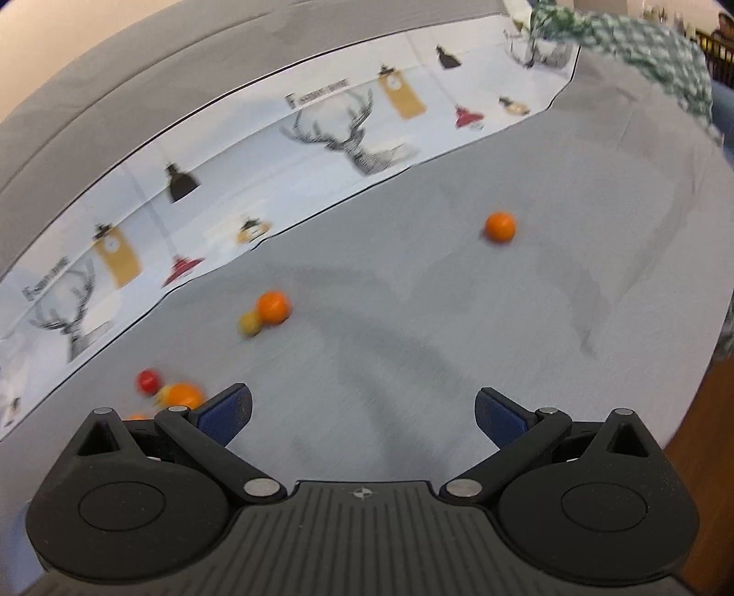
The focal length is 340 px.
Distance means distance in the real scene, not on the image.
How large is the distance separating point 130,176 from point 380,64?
506mm

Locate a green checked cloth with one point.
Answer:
(651,50)

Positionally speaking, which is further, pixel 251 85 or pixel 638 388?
pixel 251 85

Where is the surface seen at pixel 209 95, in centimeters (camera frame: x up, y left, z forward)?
(35.7, 26.1, 45.4)

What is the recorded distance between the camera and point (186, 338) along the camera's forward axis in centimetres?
38.7

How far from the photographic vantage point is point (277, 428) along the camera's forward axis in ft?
0.918

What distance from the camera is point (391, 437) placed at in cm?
25.3

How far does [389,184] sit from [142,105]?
0.441 m

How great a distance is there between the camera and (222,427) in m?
0.105

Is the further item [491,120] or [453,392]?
[491,120]

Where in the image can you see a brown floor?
(706, 422)

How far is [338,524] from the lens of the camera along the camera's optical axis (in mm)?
48

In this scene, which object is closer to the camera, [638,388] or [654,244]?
[638,388]

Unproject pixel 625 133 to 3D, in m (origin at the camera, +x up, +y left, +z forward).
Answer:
(0.343, -0.511, 0.464)

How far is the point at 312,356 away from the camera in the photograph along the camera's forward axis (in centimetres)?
32.5

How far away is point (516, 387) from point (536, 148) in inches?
18.36

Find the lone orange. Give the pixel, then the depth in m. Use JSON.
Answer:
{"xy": [501, 226], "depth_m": 0.374}

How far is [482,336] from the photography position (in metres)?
0.296

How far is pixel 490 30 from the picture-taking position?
61.2 centimetres

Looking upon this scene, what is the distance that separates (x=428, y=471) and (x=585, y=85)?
32.44 inches
